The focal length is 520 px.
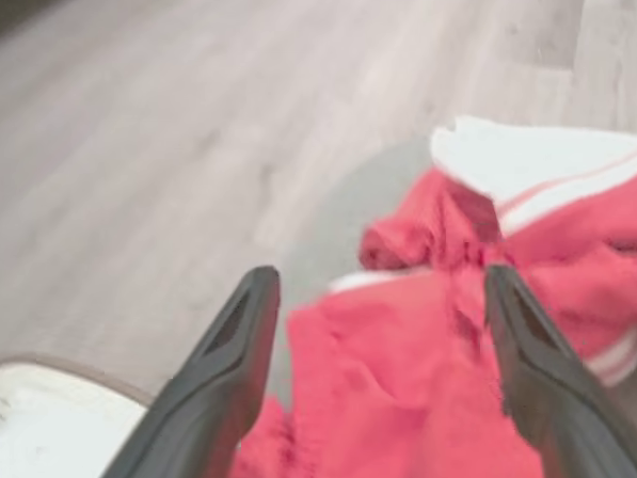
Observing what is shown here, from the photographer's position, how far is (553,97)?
983 mm

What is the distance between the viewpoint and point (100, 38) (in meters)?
1.48

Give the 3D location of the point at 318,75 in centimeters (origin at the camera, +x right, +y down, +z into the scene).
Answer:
(0.3, -36.8, 117.6)

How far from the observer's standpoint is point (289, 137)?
3.394ft

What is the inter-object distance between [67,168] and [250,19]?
0.64 m

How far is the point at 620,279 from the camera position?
183mm

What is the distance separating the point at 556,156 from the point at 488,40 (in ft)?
3.46

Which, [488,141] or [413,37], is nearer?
[488,141]

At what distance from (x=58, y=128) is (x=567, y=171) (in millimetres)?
1194

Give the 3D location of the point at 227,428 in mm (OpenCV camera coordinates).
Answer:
(-13, 28, 78)

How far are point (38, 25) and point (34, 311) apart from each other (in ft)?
3.72

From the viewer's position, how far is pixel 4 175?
1098mm

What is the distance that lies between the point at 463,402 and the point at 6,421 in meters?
0.61

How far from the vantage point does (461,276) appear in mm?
231

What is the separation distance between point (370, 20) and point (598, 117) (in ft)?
2.13

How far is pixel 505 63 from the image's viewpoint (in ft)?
3.58

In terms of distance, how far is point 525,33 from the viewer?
3.814 ft

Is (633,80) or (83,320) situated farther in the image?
(633,80)

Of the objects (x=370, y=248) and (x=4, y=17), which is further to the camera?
(x=4, y=17)

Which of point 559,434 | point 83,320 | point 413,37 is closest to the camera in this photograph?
point 559,434

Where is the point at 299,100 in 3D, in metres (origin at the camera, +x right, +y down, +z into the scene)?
(-0.037, -0.293, 1.115)

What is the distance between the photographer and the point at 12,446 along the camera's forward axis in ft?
1.97

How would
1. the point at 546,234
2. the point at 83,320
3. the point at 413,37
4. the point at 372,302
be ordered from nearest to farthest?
the point at 546,234, the point at 372,302, the point at 83,320, the point at 413,37
